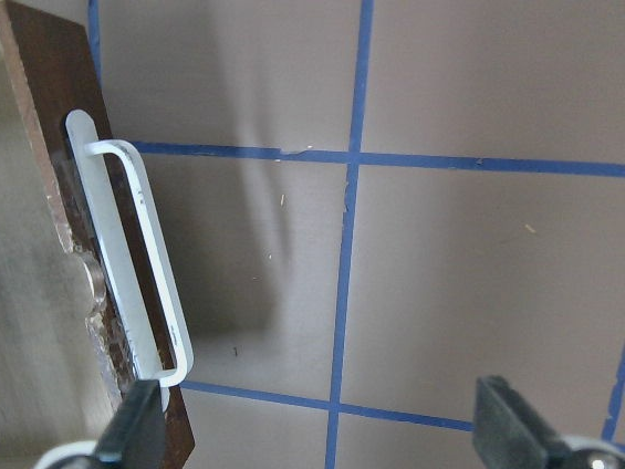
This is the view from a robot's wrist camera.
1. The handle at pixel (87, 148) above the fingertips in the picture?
yes
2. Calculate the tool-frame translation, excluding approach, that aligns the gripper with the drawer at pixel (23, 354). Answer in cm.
left: 22.2 cm, down: 8.6 cm
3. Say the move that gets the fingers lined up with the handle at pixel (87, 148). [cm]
left: 13.3 cm, up: 7.4 cm
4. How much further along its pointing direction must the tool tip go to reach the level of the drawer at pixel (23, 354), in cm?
23.8 cm
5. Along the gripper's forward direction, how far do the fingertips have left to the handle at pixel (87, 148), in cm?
17.4 cm
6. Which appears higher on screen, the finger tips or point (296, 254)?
point (296, 254)
